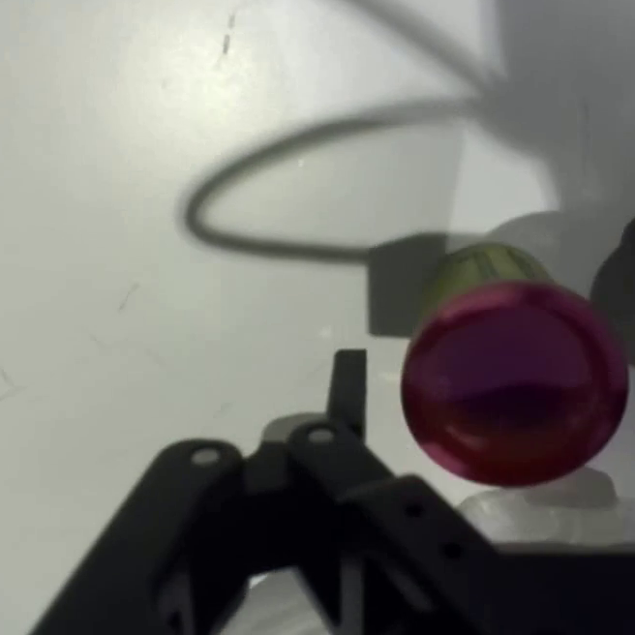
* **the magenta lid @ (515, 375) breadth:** 5.1 centimeters.
